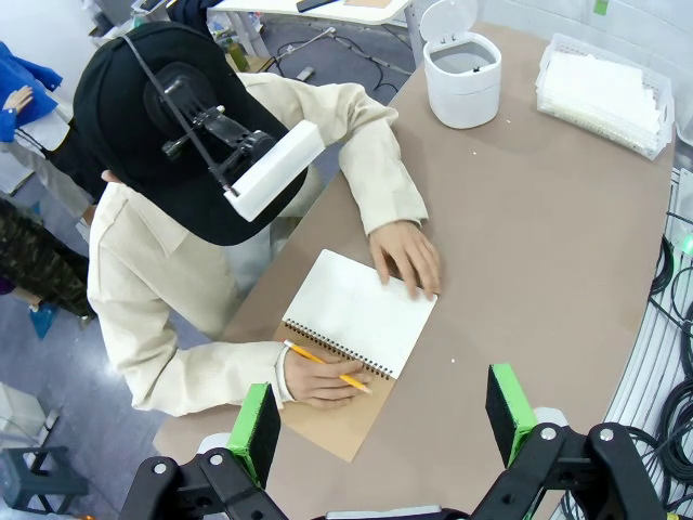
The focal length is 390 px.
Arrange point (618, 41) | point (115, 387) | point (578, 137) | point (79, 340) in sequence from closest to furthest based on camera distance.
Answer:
1. point (578, 137)
2. point (618, 41)
3. point (115, 387)
4. point (79, 340)

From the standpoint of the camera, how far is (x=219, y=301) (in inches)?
26.42

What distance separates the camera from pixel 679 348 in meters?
0.558

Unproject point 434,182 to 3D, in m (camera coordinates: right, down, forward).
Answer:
(0.156, -0.145, 0.666)

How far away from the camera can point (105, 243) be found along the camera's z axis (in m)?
0.499

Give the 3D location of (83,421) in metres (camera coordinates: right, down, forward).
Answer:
(-1.346, 0.803, 1.584)

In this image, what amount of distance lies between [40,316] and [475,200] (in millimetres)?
2458

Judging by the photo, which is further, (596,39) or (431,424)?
(596,39)

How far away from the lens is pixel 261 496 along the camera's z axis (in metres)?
0.080

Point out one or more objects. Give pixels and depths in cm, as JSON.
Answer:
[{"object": "yellow pencil", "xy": [350, 380], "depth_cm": 54.6}, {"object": "spiral notebook", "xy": [357, 309], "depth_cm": 60.6}]

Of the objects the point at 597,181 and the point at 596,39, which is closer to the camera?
the point at 597,181

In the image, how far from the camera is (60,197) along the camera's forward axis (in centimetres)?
174.2

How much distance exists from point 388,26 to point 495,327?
90.78 inches

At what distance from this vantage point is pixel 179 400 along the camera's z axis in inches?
21.83

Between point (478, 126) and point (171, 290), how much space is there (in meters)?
0.624

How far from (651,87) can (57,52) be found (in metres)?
3.592

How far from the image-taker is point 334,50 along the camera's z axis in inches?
89.17

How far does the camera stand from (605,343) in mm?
491
